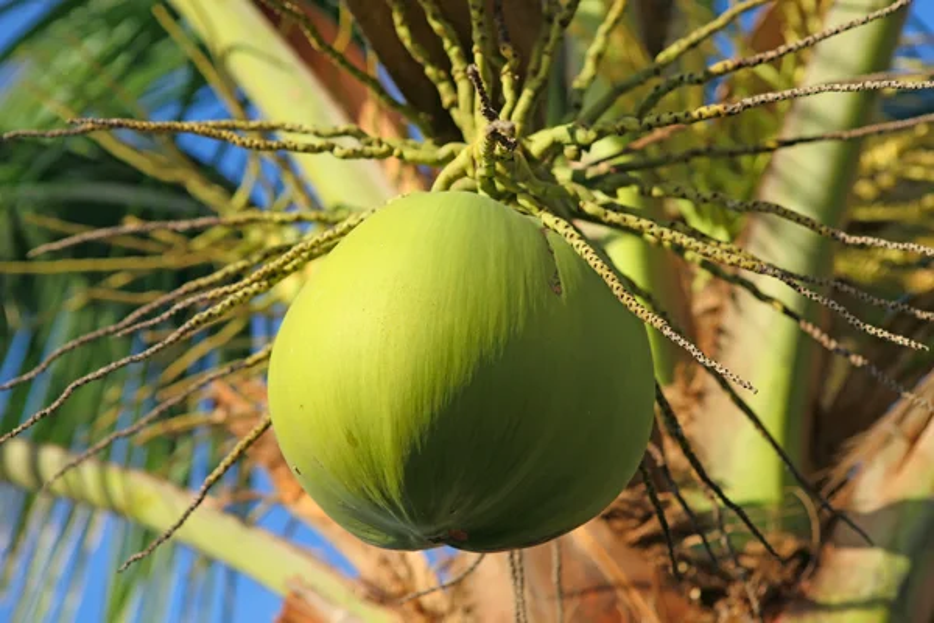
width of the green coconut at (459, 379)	20 centimetres
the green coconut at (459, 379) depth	93 centimetres
